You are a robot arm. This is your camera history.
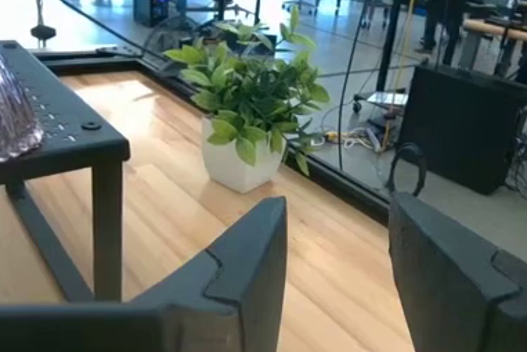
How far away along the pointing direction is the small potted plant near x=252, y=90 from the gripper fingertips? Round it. 31 cm
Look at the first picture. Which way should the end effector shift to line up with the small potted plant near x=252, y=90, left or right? left
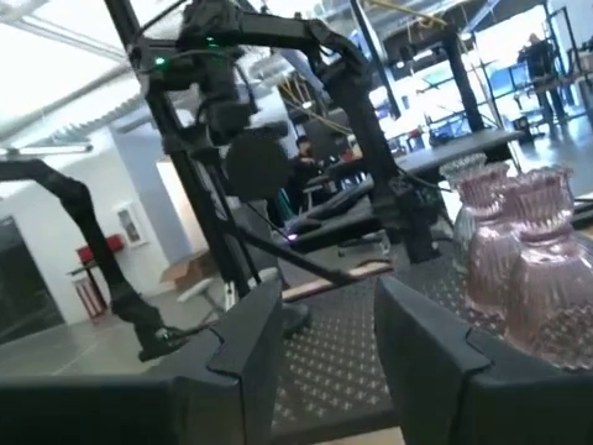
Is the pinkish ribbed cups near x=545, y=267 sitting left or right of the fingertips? right
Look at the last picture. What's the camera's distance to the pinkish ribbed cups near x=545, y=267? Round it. 20 cm
